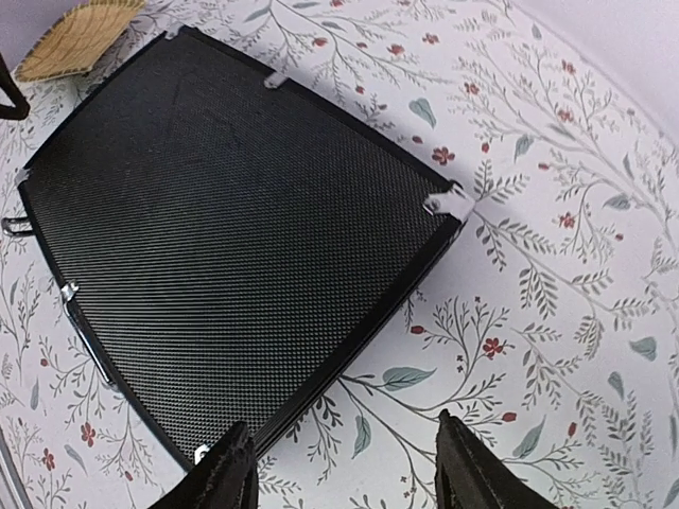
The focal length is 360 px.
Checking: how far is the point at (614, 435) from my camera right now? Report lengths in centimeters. approx. 18.0 centimetres
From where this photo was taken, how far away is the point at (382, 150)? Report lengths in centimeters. approx. 19.1 centimetres
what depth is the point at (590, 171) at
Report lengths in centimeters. approx. 24.5 centimetres
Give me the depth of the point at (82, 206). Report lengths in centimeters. approx. 19.8 centimetres
